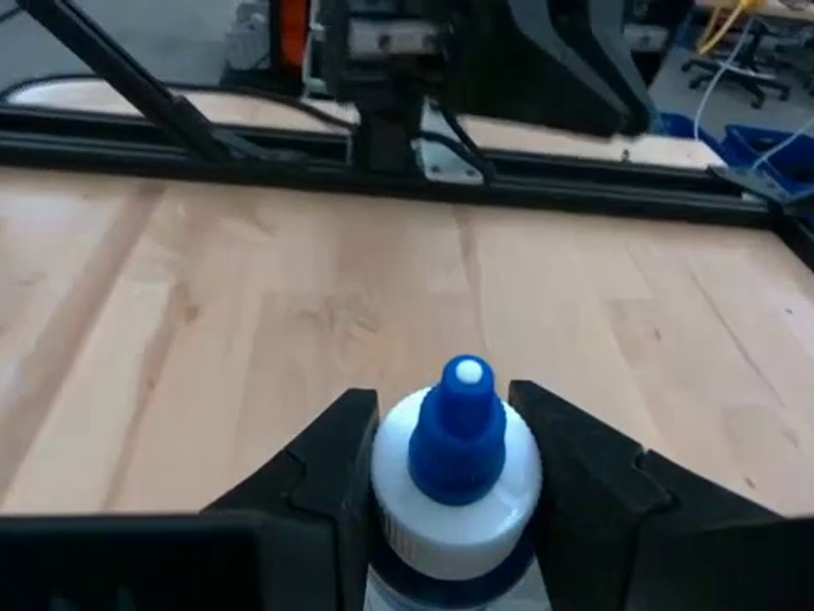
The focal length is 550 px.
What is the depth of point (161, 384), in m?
0.296
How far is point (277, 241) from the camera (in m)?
0.401
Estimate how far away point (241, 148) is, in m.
0.439
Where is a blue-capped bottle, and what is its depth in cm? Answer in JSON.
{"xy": [453, 469], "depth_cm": 7.4}
